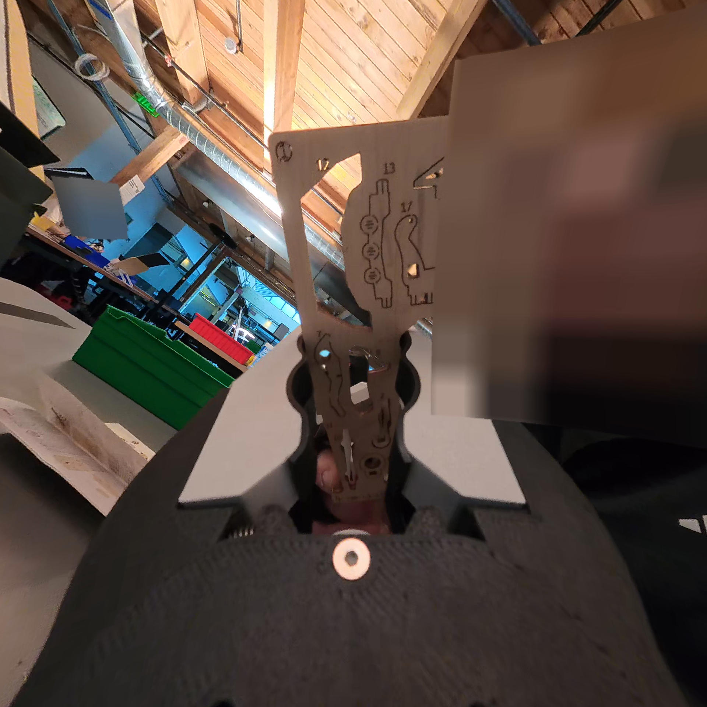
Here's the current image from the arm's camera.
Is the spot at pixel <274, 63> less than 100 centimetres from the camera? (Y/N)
N.
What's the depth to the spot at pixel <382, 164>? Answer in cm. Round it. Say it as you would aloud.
Nine centimetres.
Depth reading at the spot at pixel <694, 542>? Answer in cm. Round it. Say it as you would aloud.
Nineteen centimetres.
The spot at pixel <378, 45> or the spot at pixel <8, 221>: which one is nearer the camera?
The spot at pixel <8, 221>.
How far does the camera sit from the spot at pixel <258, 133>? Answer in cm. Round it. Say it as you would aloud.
Three hundred ninety-seven centimetres.
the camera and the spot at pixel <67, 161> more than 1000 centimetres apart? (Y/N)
N.
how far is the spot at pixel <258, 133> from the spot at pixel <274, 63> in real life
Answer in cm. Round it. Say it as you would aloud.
One hundred forty-nine centimetres.
